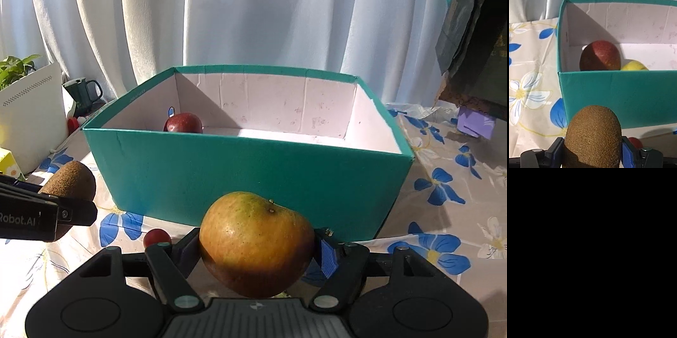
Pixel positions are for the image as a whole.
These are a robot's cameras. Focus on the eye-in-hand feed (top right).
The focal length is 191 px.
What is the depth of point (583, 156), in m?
0.118
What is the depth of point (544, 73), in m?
0.332
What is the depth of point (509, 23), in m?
0.463
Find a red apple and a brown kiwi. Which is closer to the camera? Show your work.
Red apple: pixel (599, 55), depth ≈ 26.7 cm
Brown kiwi: pixel (592, 146), depth ≈ 12.0 cm
Compare the depths: 12.0 < 26.7
Answer: brown kiwi
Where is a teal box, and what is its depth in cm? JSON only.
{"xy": [641, 95], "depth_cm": 20.2}
